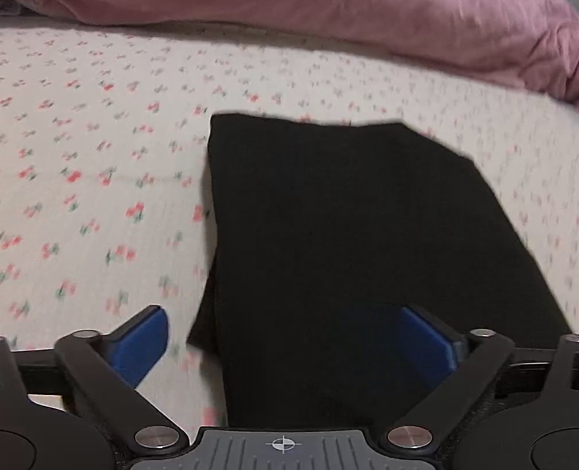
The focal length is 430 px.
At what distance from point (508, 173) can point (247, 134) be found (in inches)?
12.42

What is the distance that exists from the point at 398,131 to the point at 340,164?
9.4 centimetres

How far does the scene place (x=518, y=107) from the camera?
25.54 inches

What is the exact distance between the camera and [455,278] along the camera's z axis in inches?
10.00

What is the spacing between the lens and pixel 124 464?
0.189ft

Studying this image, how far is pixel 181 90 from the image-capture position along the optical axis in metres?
0.41

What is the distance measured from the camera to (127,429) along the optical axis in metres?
0.06

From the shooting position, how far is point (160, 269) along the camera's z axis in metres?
0.25

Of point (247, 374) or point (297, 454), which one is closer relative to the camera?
point (297, 454)

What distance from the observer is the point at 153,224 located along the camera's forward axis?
275 millimetres

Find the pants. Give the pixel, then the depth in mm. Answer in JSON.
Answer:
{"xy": [360, 247], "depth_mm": 254}

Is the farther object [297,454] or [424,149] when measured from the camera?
[424,149]

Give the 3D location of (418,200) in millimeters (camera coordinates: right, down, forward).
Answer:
(96, -25, 307)

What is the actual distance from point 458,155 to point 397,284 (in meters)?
0.19

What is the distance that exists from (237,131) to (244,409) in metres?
0.21

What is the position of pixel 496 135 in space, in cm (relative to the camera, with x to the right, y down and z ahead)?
(28.4, -13.3, 52.8)

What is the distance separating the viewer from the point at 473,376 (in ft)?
0.25

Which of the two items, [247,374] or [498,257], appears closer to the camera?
[247,374]
